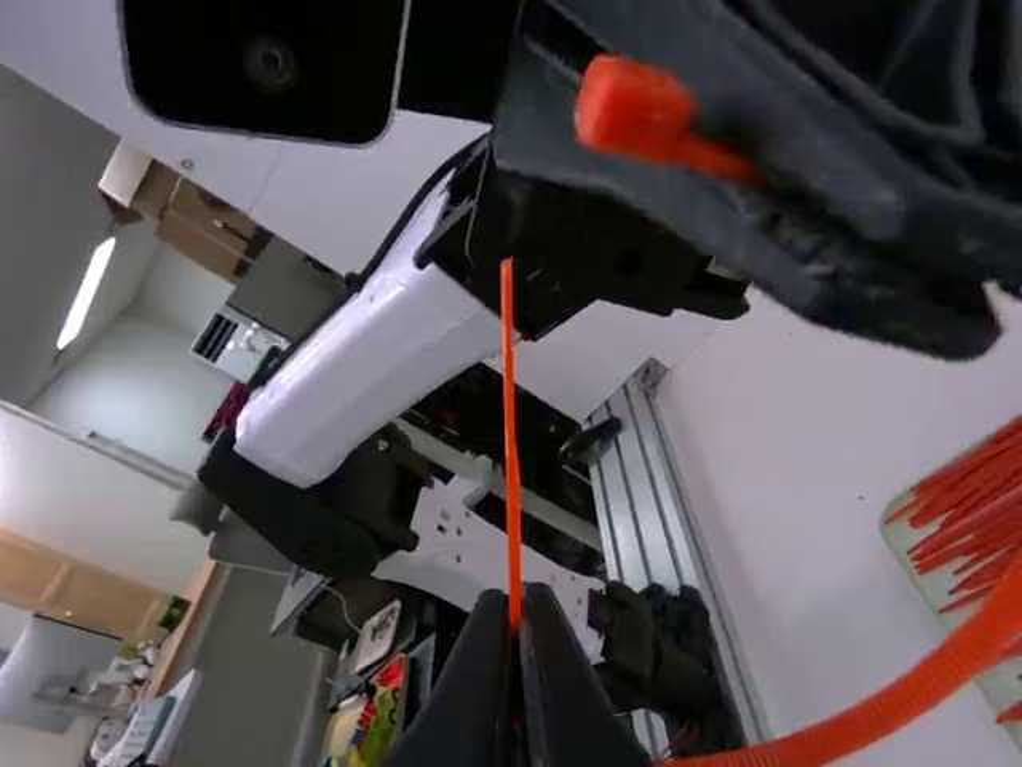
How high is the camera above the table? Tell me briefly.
The lens's height over the table is 52.4cm.
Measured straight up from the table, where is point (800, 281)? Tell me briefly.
Point (800, 281) is 49.3cm above the table.
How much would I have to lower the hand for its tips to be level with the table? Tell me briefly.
The tool tip's height over the table is 46.8cm.
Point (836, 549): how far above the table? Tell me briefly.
Point (836, 549) is 0.0cm above the table.
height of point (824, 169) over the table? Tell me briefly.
Relative to the table, the height of point (824, 169) is 49.6cm.
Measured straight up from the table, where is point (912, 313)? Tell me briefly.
Measured up from the table, point (912, 313) is at 48.7cm.
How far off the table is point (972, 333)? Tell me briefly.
Point (972, 333) is 48.2cm above the table.
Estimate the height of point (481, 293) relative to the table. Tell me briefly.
Relative to the table, the height of point (481, 293) is 45.9cm.
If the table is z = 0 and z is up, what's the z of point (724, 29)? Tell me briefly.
Measured up from the table, point (724, 29) is at 50.4cm.
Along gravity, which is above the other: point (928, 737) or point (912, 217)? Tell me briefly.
The one that's higher is point (912, 217).
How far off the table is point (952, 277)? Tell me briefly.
Relative to the table, the height of point (952, 277) is 48.6cm.
